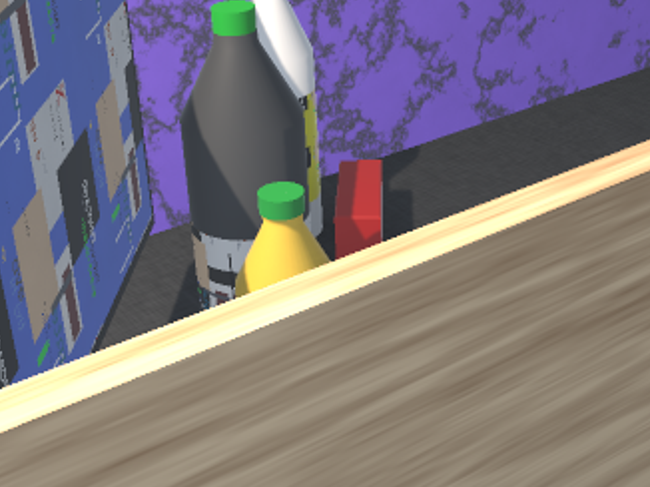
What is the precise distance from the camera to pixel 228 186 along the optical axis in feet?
2.607

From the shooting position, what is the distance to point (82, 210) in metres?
0.807

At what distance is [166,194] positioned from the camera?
1582mm

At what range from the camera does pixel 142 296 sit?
1.057m

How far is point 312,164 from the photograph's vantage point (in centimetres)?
110.5

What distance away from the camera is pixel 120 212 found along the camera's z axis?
906 millimetres

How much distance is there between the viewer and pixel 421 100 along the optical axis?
178.7 centimetres

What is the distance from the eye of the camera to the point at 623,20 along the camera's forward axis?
198.8cm

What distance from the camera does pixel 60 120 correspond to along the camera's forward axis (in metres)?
0.758
